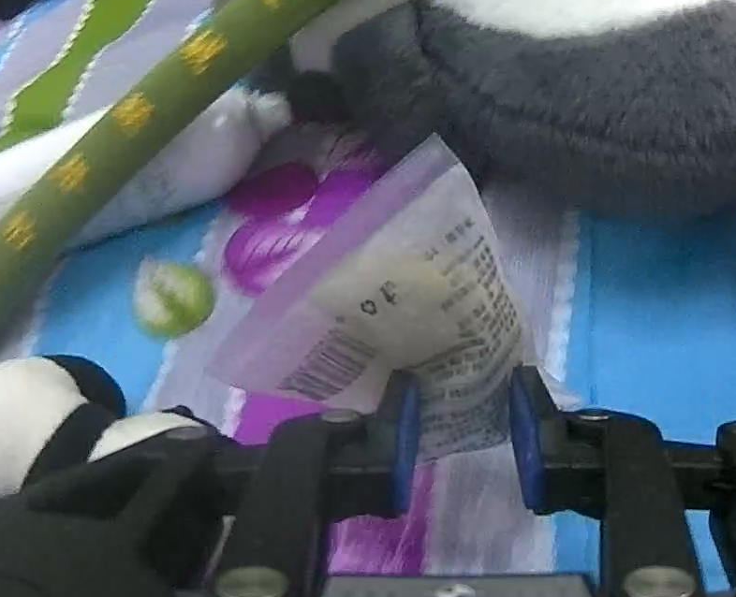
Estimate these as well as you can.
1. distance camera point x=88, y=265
It's about 32.3 centimetres away.
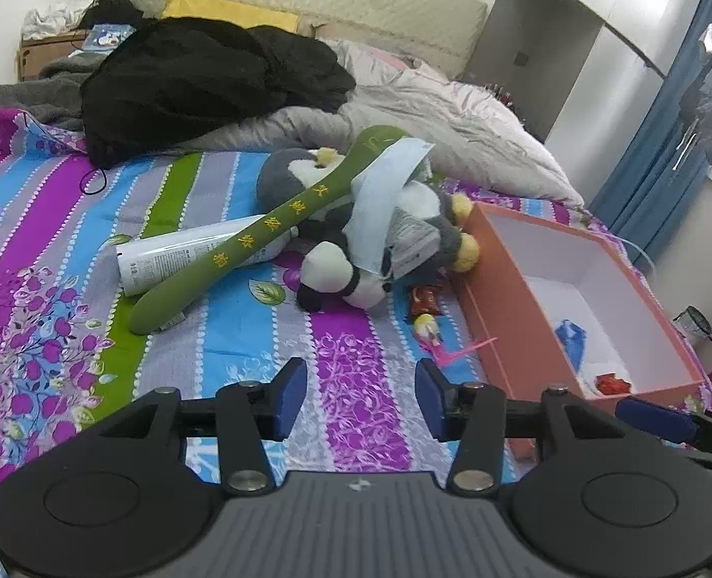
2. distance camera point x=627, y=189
It's about 203.2 centimetres away.
